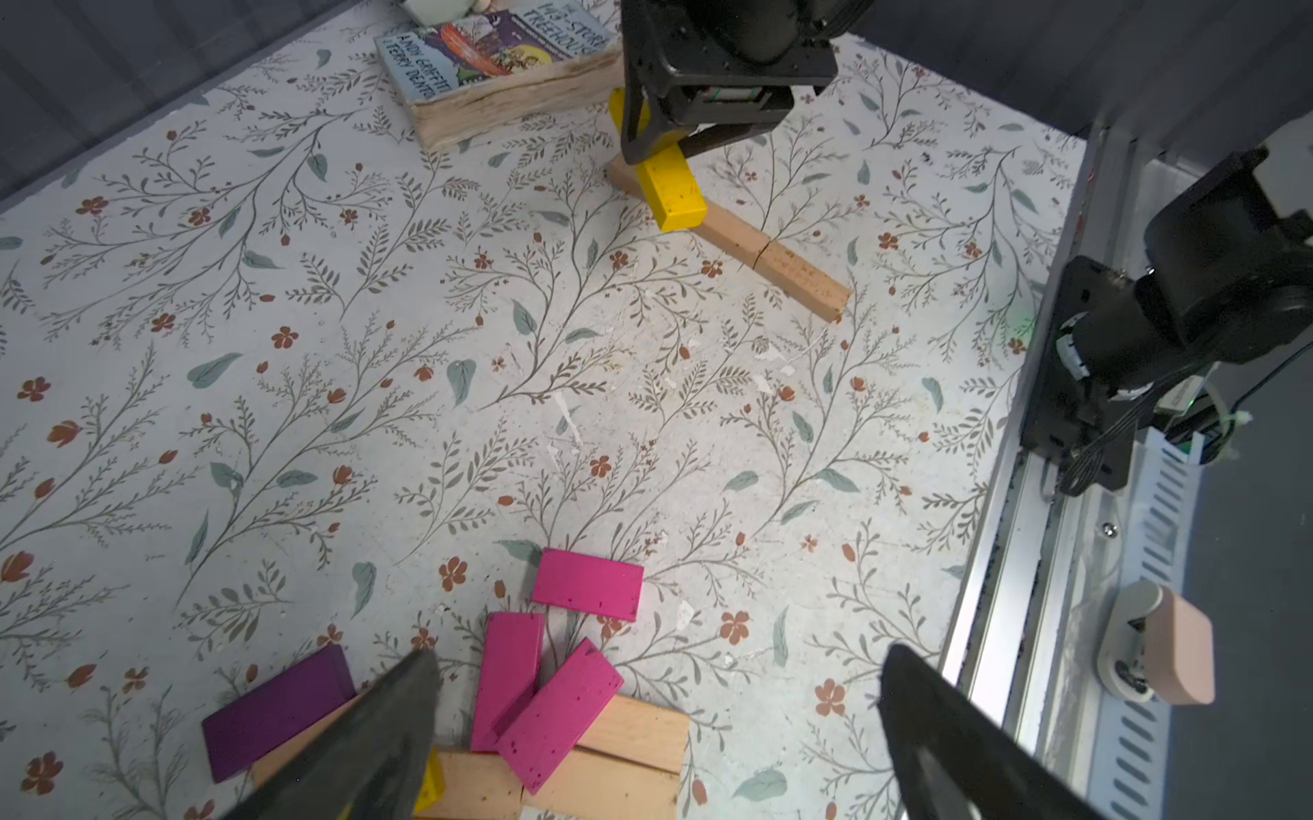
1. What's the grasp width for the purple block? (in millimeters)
29 mm
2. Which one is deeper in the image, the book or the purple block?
the book
